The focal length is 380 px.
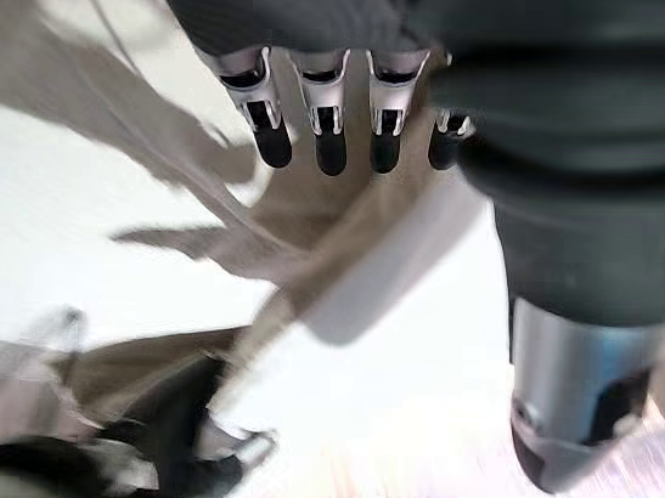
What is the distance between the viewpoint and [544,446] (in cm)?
10.4

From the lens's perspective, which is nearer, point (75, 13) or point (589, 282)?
point (589, 282)

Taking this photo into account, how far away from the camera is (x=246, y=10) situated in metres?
0.077

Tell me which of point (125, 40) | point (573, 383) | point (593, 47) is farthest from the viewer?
point (125, 40)

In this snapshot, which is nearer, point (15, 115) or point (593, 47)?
point (593, 47)

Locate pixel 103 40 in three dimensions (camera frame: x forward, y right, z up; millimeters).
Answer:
(215, -125, 114)

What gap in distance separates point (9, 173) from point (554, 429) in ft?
1.069

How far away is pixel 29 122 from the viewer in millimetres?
231

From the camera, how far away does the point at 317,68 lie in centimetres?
12.7

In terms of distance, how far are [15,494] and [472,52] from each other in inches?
10.69

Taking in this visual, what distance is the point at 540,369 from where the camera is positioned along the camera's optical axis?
9.2 centimetres

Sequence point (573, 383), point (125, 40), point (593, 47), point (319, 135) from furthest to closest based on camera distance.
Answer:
point (125, 40), point (319, 135), point (573, 383), point (593, 47)

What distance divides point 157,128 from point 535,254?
255 millimetres

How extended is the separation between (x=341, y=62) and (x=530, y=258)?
0.089 meters

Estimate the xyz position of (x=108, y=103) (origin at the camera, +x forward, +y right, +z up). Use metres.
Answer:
(0.240, -0.137, 0.089)

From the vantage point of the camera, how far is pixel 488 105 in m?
0.065

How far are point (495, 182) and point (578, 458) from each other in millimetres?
86

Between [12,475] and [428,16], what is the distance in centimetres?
27.7

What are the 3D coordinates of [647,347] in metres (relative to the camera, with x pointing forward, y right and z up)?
(0.077, 0.065, -0.021)

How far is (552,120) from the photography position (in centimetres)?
5.8

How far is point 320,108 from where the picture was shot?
14.5 centimetres

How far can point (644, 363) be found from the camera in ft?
0.262
